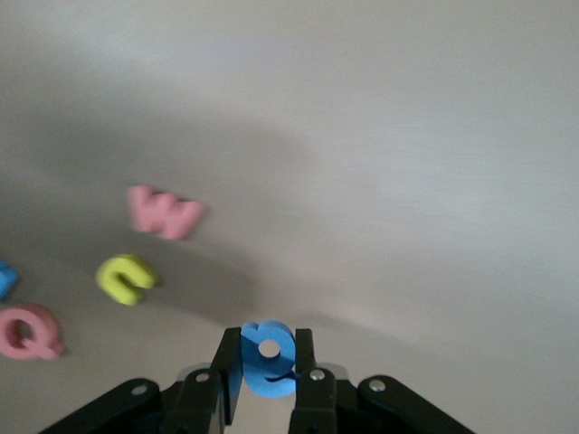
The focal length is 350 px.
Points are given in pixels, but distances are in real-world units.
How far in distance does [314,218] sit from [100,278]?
0.408ft

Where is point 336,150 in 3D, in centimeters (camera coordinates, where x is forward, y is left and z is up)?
(18.9, -2.4, 3.7)

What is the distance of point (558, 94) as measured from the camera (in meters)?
0.183

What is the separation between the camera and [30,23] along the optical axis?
179 mm

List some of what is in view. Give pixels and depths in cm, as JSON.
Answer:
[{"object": "blue letter", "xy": [269, 356], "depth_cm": 15.6}]

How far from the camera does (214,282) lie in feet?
0.663

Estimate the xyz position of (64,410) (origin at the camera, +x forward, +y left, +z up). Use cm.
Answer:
(21.7, 14.2, -12.0)

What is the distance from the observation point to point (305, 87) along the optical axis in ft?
0.602

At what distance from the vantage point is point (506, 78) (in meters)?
0.182

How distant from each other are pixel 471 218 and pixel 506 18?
10.4 cm

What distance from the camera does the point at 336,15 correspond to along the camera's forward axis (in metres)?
0.177

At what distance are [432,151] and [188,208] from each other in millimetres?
135

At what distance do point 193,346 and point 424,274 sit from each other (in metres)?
0.143

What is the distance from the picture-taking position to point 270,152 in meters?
0.189

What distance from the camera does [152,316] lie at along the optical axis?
0.206m

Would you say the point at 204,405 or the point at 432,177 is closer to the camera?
the point at 204,405

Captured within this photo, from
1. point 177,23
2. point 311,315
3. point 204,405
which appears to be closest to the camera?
point 204,405

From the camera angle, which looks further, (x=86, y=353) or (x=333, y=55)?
(x=86, y=353)
